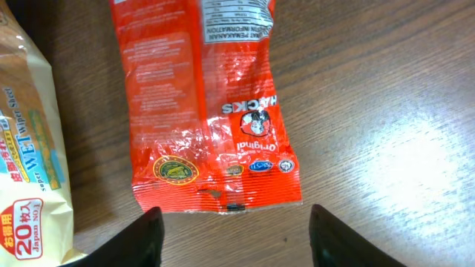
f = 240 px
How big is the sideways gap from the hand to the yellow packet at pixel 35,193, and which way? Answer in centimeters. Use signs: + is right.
-13.3
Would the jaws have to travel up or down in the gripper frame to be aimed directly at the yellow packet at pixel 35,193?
down
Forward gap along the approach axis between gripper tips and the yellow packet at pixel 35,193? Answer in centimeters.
5.3
